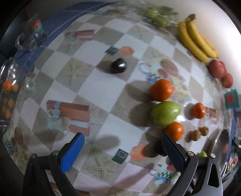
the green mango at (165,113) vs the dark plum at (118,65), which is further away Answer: dark plum
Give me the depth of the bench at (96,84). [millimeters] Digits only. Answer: 141
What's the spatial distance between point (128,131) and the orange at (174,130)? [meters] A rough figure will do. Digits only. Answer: 0.07
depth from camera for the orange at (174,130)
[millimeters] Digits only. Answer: 114
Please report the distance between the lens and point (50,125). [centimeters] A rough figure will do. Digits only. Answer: 12
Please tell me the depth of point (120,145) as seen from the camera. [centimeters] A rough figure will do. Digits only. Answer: 13
